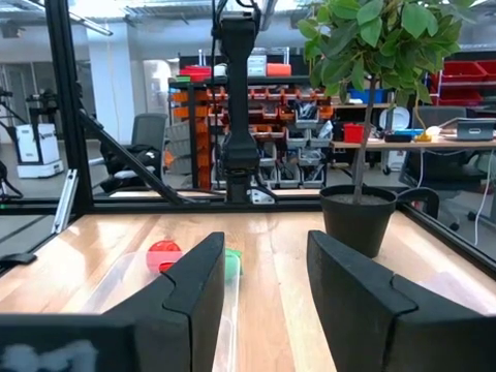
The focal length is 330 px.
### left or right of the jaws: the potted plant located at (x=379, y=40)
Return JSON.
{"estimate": "right"}

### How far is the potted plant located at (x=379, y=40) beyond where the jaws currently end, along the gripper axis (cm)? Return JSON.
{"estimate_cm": 32.4}

